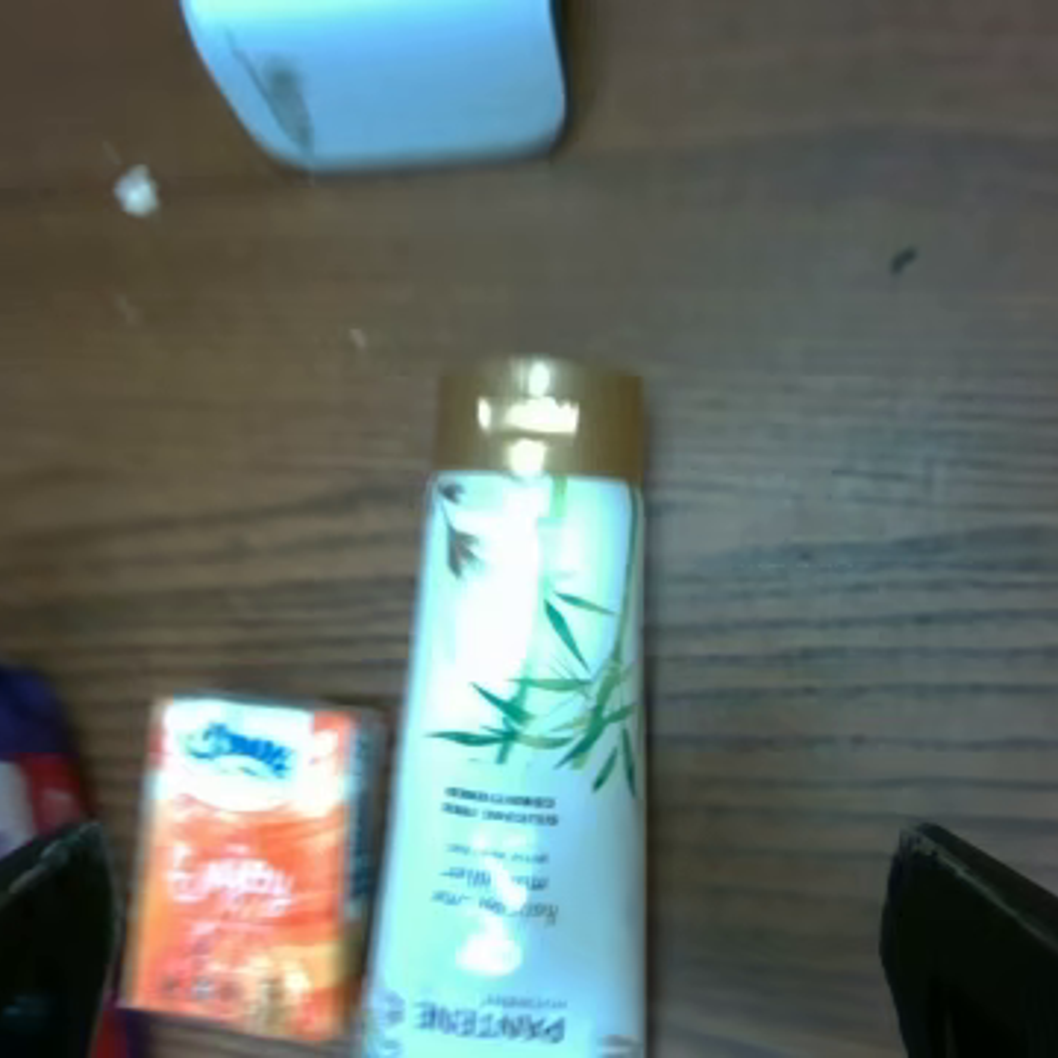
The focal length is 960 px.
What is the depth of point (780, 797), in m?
0.225
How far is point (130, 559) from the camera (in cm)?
27.4
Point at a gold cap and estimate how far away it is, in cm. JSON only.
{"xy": [539, 412], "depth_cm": 20.9}
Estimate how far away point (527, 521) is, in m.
0.205
